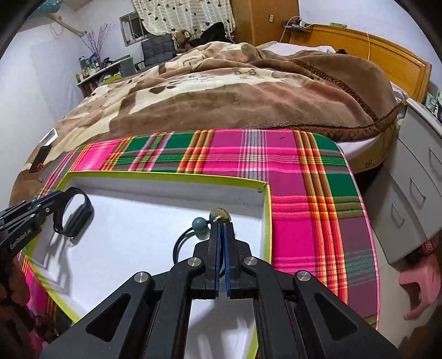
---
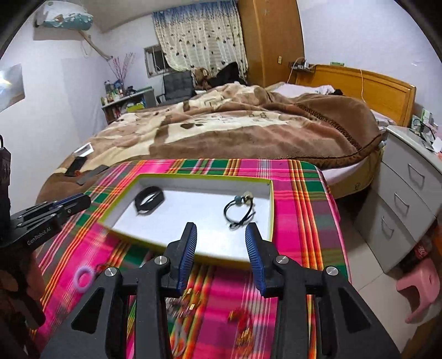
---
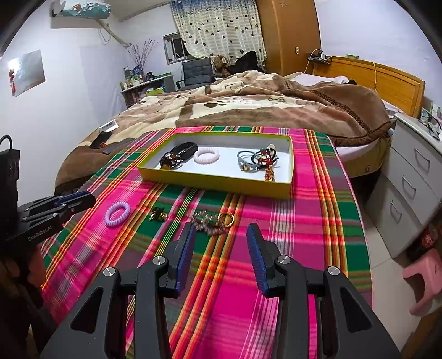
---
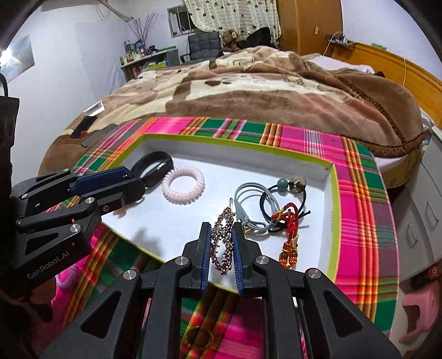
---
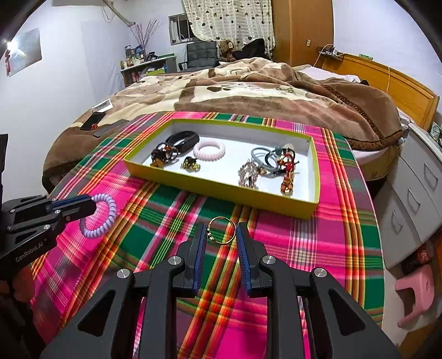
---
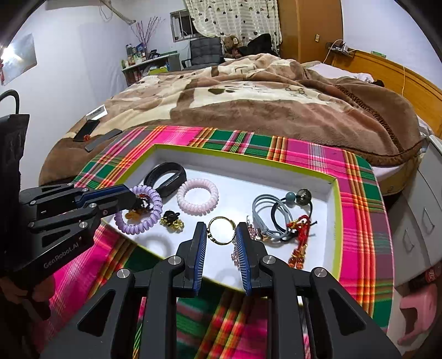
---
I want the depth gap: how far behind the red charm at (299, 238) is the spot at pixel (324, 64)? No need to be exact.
about 91 centimeters
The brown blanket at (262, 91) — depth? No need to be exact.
about 65 centimeters
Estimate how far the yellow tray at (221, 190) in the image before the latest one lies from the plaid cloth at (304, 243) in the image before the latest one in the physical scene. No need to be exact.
about 11 centimeters
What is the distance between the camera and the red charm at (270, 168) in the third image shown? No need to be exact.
about 28 centimeters
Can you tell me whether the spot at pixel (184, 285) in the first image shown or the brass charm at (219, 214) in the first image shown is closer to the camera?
the spot at pixel (184, 285) in the first image shown
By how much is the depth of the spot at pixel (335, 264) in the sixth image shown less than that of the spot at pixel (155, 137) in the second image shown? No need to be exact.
66 centimeters
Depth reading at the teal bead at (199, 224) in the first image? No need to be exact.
about 14 centimeters
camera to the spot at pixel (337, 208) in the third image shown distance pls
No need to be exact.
about 21 centimeters
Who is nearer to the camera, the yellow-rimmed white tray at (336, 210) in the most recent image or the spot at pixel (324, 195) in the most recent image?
the yellow-rimmed white tray at (336, 210) in the most recent image
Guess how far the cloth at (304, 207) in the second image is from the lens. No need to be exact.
about 26 centimeters
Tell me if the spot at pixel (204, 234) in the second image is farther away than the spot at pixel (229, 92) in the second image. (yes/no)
no
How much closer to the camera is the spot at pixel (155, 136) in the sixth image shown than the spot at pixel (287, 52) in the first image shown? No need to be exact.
52 centimeters
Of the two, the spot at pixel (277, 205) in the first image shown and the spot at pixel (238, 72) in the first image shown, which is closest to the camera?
the spot at pixel (277, 205) in the first image shown
